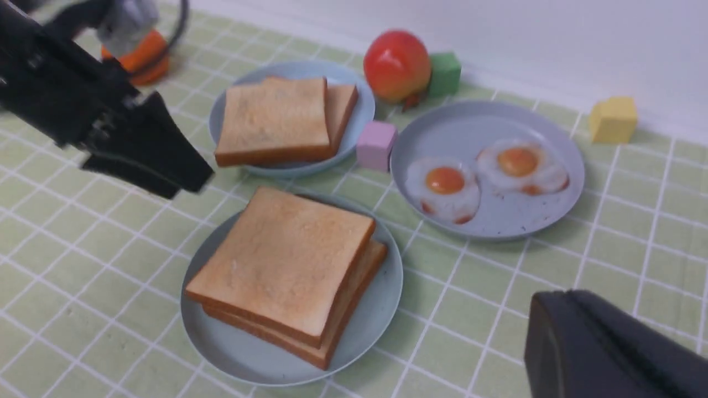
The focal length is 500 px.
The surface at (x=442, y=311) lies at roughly 0.42m from the camera.
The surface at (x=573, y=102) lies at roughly 0.58m from the camera.
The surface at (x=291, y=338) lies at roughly 0.38m from the camera.
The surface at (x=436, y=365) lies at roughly 0.39m from the camera.
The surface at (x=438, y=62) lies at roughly 0.58m from the camera.
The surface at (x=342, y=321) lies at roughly 0.40m from the camera.
